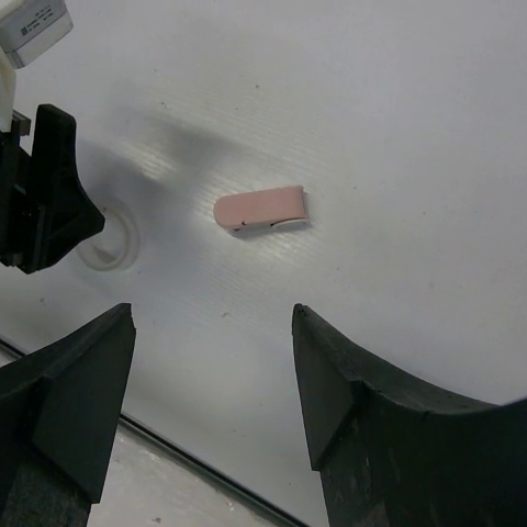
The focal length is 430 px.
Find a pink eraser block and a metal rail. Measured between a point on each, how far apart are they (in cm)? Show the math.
Pink eraser block: pixel (260, 209), depth ≈ 29.6 cm
Metal rail: pixel (197, 461), depth ≈ 33.2 cm
Difference in the image plane ≈ 19.7 cm
Depth difference = 33.2 - 29.6 = 3.6 cm
Straight-line distance = √(difference in the image plane² + depth difference²) = √(19.7² + 3.6²) = 20.0 cm
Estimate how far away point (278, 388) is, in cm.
32.0
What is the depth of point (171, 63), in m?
0.353
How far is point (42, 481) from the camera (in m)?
0.078
